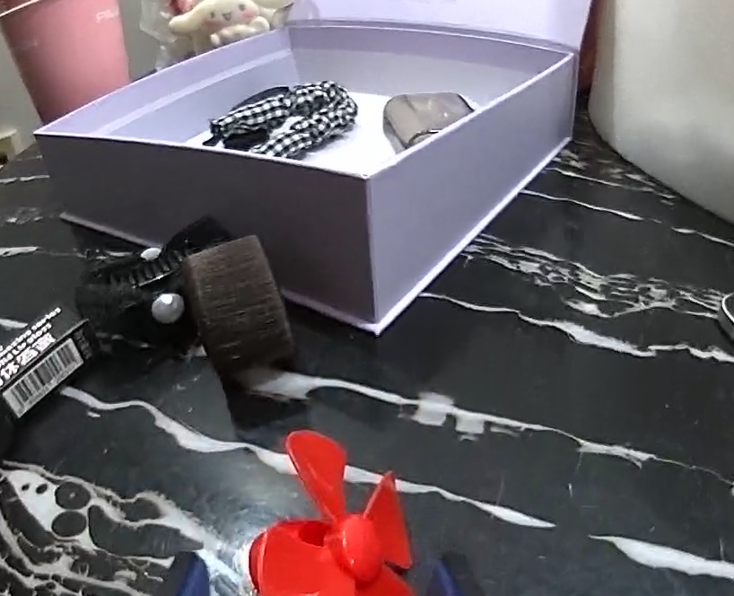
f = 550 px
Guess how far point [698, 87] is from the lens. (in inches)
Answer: about 9.6 in
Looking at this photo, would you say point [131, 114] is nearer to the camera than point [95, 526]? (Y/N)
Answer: N
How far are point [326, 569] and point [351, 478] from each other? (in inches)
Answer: about 1.8 in
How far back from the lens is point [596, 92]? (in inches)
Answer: about 13.1 in
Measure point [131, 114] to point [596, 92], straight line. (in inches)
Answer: about 11.7 in
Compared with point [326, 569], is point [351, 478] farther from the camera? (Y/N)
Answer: Y
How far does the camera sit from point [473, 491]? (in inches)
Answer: about 5.5 in
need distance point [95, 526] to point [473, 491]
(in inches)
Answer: about 4.3 in
